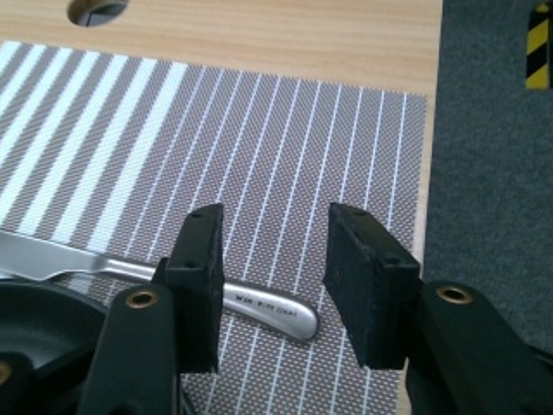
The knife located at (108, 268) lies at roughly 7.3 inches from the camera.
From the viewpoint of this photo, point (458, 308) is 2.6 inches away.
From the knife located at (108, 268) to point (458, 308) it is 6.6 inches.
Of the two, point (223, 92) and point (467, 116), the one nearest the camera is point (223, 92).
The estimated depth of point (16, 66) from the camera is 10.0 inches.
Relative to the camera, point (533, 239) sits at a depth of 34.4 inches.
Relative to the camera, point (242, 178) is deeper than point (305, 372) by 1.7 inches.
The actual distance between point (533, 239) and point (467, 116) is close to 13.7 inches.
